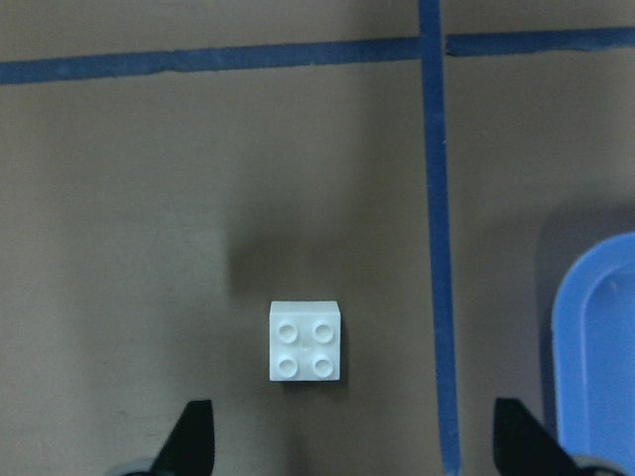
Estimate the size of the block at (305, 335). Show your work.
Physical size ≈ 3.5 cm
Endpoints: (305, 301), (305, 380)
Apparent size = 380 − 301 = 79 px
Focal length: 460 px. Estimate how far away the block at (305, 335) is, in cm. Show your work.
Distance from the camera = focal length × physical size / apparent size = 460 × 3.5 / 79 = 20.4 cm
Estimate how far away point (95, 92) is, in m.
0.205
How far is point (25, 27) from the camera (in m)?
0.198
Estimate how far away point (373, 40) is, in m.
0.207
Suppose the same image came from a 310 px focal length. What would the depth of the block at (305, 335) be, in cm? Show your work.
Distance from the camera = focal length × physical size / apparent size = 310 × 3.5 / 79 = 13.7 cm
